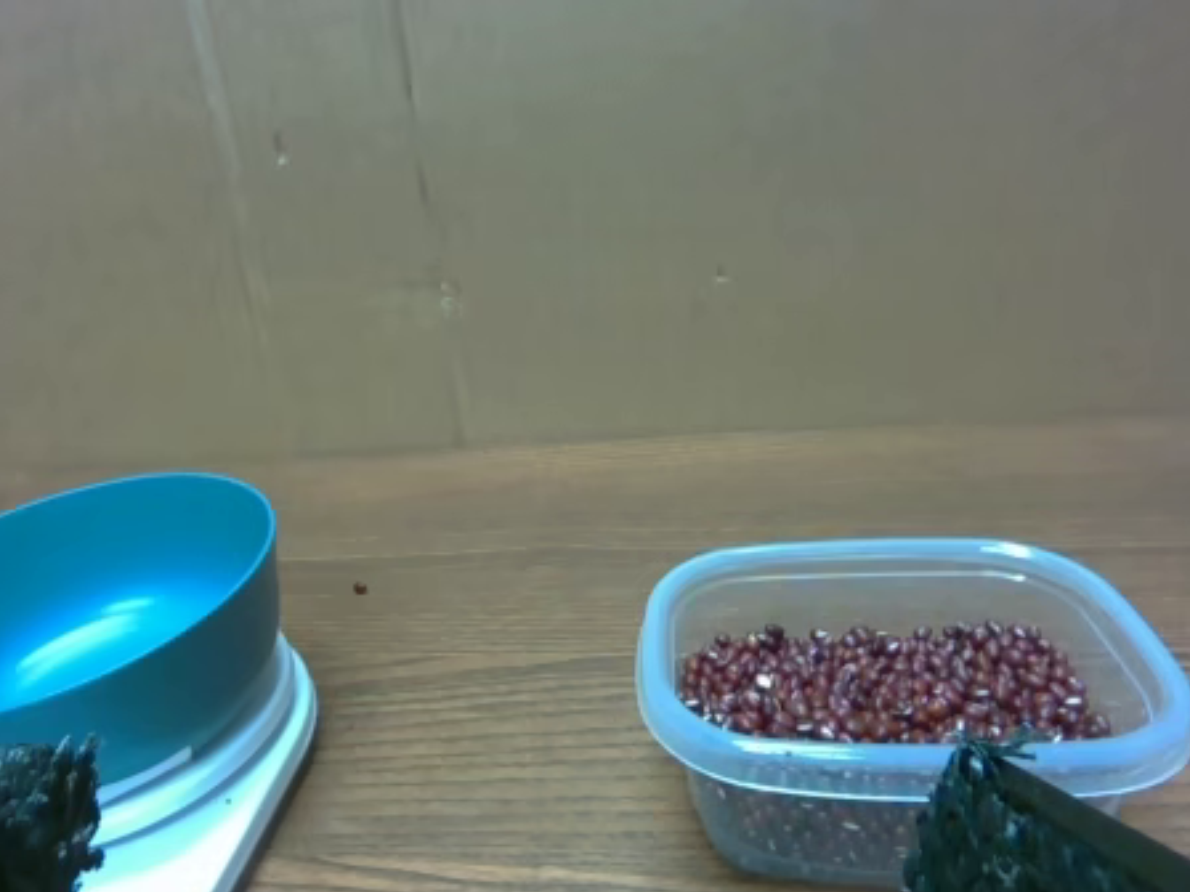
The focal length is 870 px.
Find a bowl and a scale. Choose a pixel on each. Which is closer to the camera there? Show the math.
Bowl: pixel (75, 625), depth: about 39.6 cm
Scale: pixel (192, 811), depth: about 31.3 cm
Comparison: 31.3 < 39.6
Closer: scale
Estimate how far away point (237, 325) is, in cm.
63.9
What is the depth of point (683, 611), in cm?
32.3
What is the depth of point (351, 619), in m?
0.458
